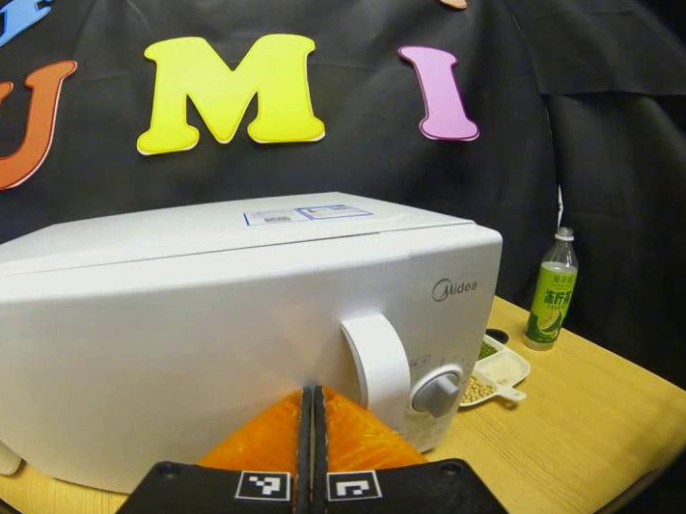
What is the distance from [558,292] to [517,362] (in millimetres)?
119

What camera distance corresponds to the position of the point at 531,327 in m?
0.387

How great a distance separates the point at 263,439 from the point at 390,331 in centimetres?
7.2

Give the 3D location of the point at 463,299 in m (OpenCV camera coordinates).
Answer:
(0.065, 0.026, 0.155)

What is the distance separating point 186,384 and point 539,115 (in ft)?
3.092

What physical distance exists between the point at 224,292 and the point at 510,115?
819 millimetres

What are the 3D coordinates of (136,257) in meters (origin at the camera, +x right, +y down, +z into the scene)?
(-0.087, 0.000, 0.109)

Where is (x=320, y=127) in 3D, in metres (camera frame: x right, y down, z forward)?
(-0.037, -0.267, 0.515)

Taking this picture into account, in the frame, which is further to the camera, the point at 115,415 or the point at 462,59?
the point at 462,59

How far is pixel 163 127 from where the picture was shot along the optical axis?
15.82 inches

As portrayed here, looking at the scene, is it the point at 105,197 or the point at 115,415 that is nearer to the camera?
the point at 115,415

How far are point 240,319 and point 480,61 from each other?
858 mm

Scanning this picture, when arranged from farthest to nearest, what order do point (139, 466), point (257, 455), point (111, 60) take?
point (111, 60) → point (139, 466) → point (257, 455)

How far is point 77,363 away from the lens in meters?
0.087

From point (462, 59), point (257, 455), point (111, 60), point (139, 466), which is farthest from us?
point (462, 59)

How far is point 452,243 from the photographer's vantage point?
0.142 meters

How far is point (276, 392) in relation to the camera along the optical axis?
0.127m

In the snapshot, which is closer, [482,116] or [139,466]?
[139,466]

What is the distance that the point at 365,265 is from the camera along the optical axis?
0.126 m

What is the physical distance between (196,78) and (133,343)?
52.6 cm

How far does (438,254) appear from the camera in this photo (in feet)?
0.456

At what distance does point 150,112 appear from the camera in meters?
0.385

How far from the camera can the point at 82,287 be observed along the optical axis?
8.6 centimetres
